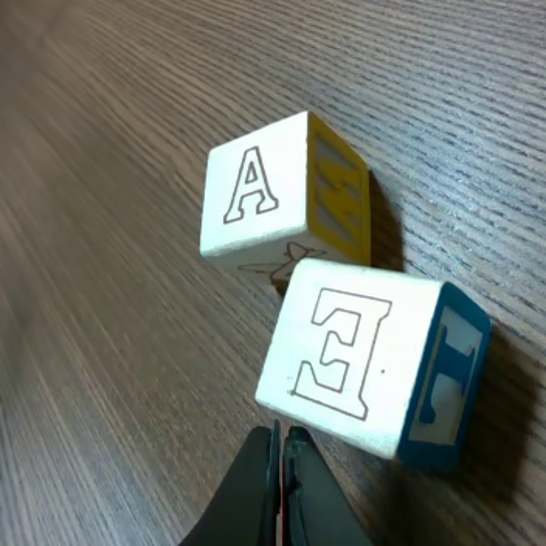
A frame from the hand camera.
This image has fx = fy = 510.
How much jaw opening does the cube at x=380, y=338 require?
4.1 cm
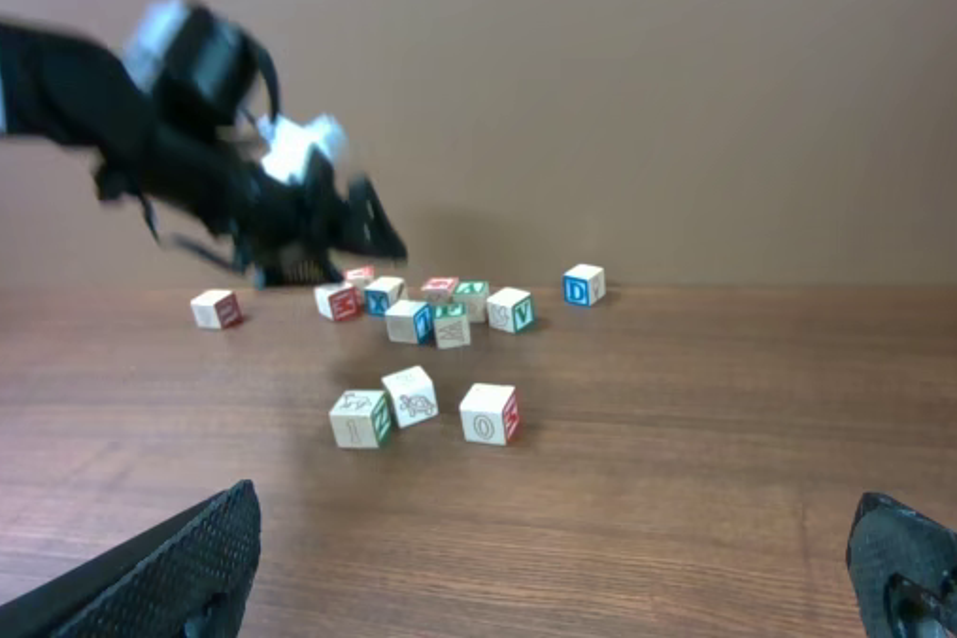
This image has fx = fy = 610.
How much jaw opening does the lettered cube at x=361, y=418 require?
4.0 cm
